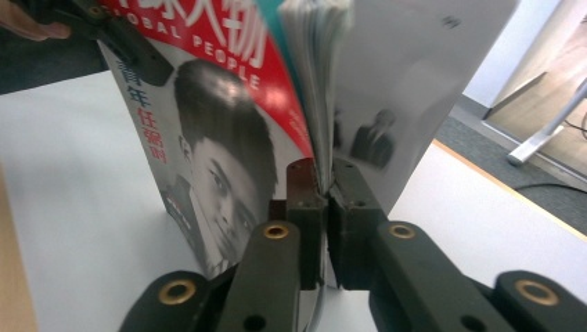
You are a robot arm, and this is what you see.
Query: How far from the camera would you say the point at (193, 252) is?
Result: Around 302 mm
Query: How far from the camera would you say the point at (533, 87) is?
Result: Around 2017 mm
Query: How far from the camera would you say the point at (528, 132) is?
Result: Around 1650 mm
